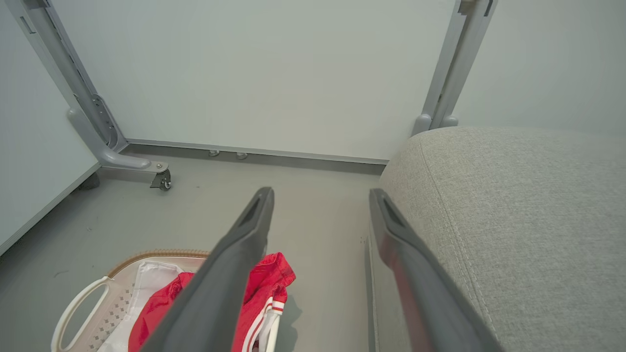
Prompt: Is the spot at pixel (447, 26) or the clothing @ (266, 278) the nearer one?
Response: The clothing @ (266, 278)

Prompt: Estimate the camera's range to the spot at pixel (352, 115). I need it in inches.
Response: ~27 in

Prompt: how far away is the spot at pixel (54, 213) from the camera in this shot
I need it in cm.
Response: ~72 cm

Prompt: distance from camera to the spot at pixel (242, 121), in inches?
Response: ~30 in

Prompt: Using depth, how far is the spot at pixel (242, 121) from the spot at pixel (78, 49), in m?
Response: ~0.51 m

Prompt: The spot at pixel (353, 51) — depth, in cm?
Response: ~58 cm

